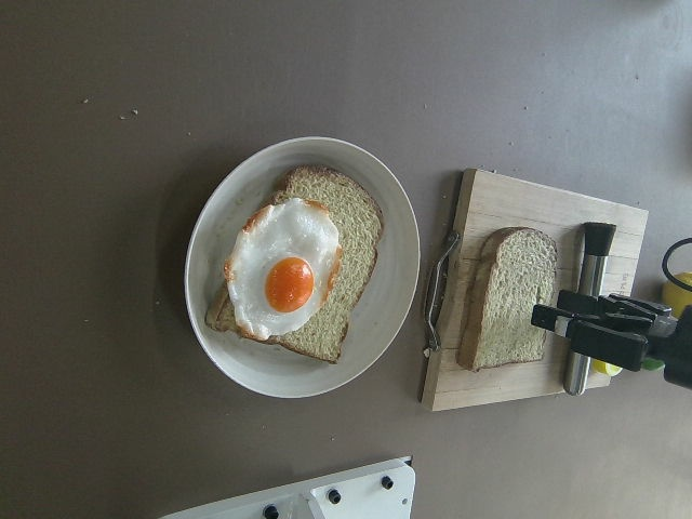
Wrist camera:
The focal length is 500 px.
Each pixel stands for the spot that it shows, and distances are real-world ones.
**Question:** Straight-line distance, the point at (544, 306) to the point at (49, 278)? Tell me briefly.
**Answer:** approx 44.1 centimeters

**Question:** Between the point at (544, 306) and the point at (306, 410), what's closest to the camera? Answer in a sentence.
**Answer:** The point at (306, 410) sits closer.

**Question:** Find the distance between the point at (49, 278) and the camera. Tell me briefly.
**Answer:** Maybe 30.6 centimeters.

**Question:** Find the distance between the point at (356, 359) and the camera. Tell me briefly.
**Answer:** 42.2 centimeters from the camera.

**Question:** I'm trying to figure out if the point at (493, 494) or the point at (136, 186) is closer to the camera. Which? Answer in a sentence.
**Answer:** The point at (136, 186) is nearer the lens.

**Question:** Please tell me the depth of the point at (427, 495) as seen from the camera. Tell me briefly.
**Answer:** Estimated at 53.7 centimeters.

